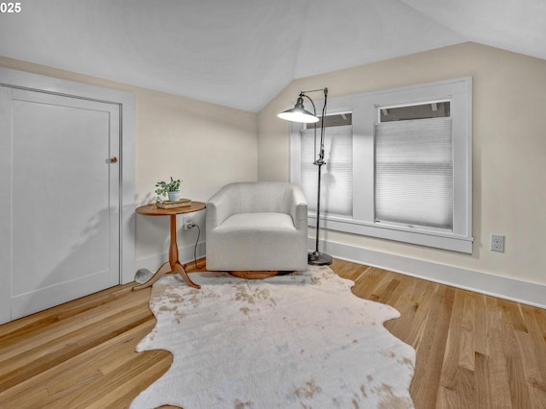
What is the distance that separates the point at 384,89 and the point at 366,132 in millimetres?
425

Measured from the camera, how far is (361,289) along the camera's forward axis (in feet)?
7.47

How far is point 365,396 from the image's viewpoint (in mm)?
1173

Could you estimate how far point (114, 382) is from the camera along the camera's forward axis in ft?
4.33

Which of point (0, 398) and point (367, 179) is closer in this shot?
point (0, 398)

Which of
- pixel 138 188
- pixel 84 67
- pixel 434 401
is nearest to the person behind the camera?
pixel 434 401

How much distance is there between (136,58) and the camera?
2.21 metres

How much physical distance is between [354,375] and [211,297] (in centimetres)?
120

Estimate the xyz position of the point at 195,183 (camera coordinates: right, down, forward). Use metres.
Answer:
(-0.82, -0.22, 3.03)

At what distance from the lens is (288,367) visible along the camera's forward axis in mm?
1367

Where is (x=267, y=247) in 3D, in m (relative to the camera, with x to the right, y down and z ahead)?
(-0.04, 0.37, 2.39)

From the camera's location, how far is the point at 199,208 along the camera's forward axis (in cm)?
241

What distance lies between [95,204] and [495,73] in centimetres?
330

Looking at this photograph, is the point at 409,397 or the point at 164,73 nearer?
the point at 409,397

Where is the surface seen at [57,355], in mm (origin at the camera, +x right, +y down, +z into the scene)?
(-1144, 806, 1537)

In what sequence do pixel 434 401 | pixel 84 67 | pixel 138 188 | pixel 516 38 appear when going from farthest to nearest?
pixel 138 188, pixel 84 67, pixel 516 38, pixel 434 401

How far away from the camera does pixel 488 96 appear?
6.94ft

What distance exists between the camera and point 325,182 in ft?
10.4

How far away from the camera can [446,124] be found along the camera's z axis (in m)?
2.34

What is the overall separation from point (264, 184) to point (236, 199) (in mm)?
349

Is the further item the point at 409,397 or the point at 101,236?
the point at 101,236

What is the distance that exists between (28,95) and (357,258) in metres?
3.00

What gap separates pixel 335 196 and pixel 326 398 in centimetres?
220
